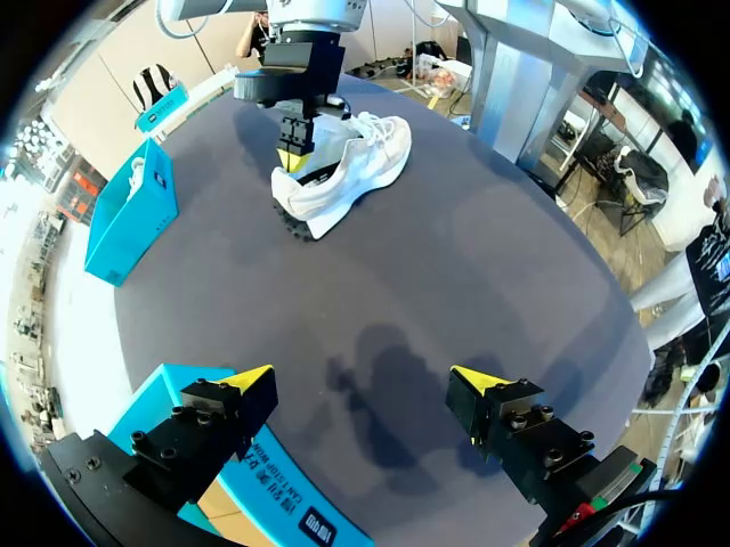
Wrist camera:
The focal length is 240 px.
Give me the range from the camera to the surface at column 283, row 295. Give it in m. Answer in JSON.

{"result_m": 0.348}

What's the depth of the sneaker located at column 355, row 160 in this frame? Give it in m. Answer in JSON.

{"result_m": 0.310}

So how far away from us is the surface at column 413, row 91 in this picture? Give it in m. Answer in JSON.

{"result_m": 1.723}

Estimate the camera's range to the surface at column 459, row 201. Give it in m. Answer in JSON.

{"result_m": 0.370}

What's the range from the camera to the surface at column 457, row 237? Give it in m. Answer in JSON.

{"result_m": 0.349}

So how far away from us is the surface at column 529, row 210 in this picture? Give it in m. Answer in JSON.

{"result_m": 0.351}

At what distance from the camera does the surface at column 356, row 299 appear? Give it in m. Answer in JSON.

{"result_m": 0.334}

